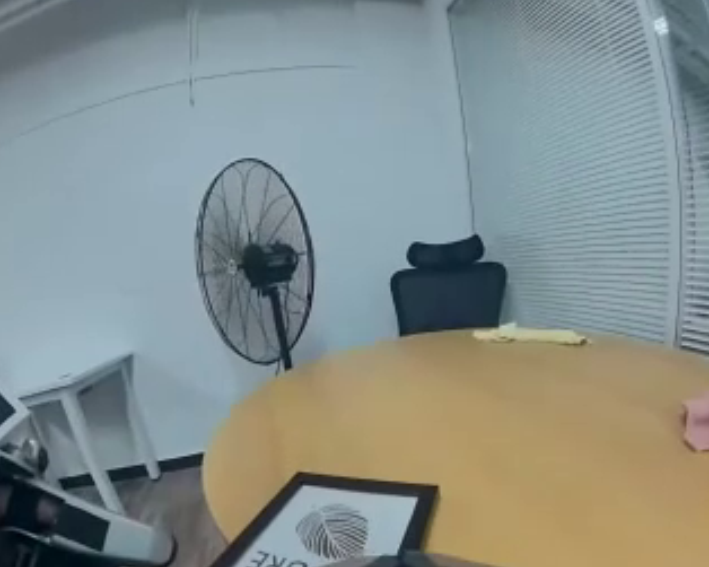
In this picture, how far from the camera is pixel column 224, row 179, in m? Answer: 1.383
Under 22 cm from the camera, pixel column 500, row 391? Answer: Nope.
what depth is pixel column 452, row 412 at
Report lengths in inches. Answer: 17.6
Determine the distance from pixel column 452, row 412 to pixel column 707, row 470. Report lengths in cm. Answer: 33.1
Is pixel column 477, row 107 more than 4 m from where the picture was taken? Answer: Nope.
